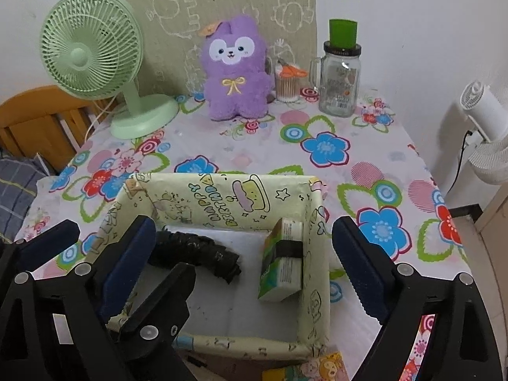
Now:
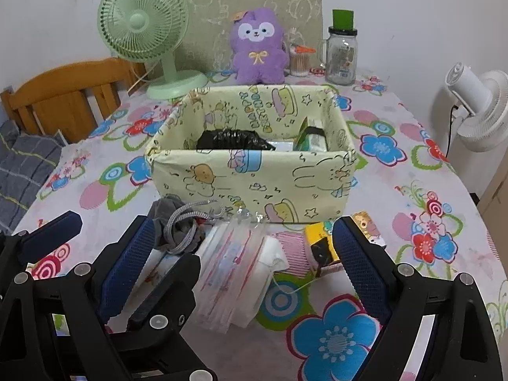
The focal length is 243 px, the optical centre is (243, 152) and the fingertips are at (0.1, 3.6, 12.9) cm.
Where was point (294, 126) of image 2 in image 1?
[266, 221]
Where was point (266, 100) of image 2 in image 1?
[225, 193]
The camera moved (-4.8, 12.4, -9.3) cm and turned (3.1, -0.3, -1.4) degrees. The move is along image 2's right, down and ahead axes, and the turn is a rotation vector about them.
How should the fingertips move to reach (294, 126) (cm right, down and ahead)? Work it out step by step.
Same point in image 1: (266, 221)
Lens distortion: small
Corrected for the turn = (266, 221) rotated by (-3.1, 0.3, 1.4) degrees = (266, 236)
Shift in y = 236 - 126 = 110 px
Pixels from centre = 236 - 152 = 84 px
Depth = (focal length * move down - pixels from centre * move ahead) / shift = (243 * 12.4 - 84 * (-9.3)) / 110 = (3013.2 - (-781.2)) / 110 = 3794.4 / 110 = 34.5 cm
Right of the camera ≈ 7.4 cm
Down from the camera ≈ -3.8 cm
Offset = (right, down, depth) - fingertips = (7.4, -3.8, 34.5) - (0.1, 3.6, 12.9) = (7.3, -7.4, 21.6) cm
If I closed now, would that point be between the fingertips? no
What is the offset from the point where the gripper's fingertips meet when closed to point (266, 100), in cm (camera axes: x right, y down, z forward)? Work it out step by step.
Same point in image 1: (225, 193)
Lens distortion: small
Corrected for the turn = (225, 193) rotated by (-3.1, 0.3, 1.4) degrees = (225, 206)
Shift in y = 206 - 100 = 106 px
Pixels from centre = 206 - 152 = 54 px
Depth = (focal length * move down - pixels from centre * move ahead) / shift = (243 * 12.4 - 54 * (-9.3)) / 106 = (3013.2 - (-502.2)) / 106 = 3515.4 / 106 = 33.2 cm
Right of the camera ≈ 3.2 cm
Down from the camera ≈ -7.3 cm
Offset = (right, down, depth) - fingertips = (3.2, -7.3, 33.2) - (0.1, 3.6, 12.9) = (3.1, -10.9, 20.3) cm
If I closed now, would that point be between the fingertips? no
